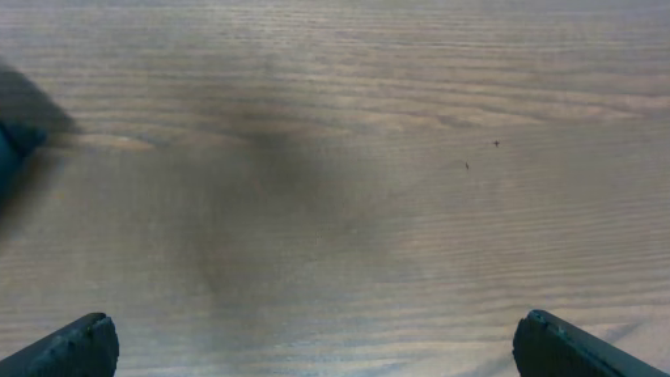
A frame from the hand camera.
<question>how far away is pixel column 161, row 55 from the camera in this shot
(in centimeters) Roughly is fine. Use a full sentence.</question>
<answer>Relative to the camera, pixel column 161, row 55 sits at a depth of 36 cm.</answer>
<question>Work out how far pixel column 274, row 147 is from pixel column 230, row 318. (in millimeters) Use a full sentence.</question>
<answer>The Euclidean distance from pixel column 274, row 147 to pixel column 230, row 318 measures 136 mm.</answer>
